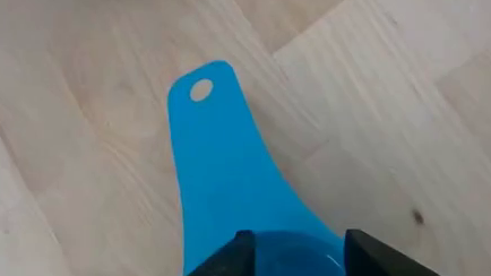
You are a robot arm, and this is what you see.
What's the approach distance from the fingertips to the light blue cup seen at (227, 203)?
Roughly 0.033 m.

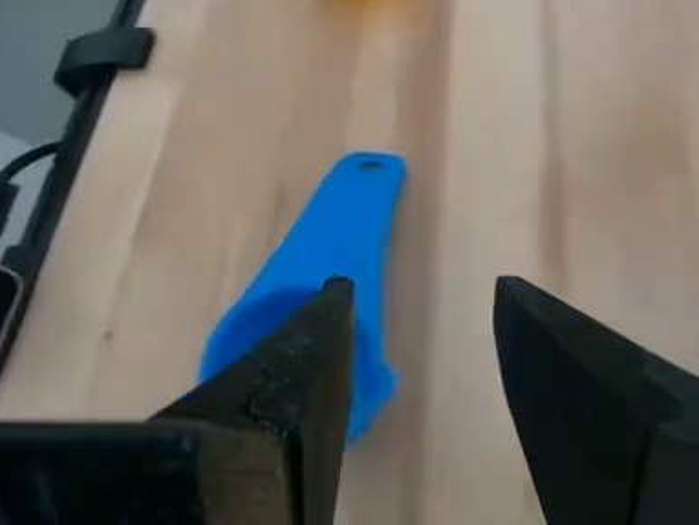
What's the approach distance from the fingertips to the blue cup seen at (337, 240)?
Roughly 0.100 m.

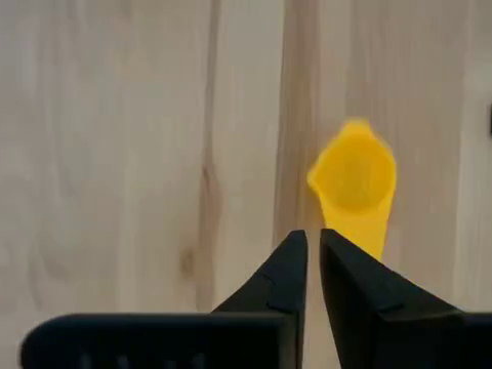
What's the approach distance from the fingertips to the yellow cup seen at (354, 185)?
Roughly 0.099 m.

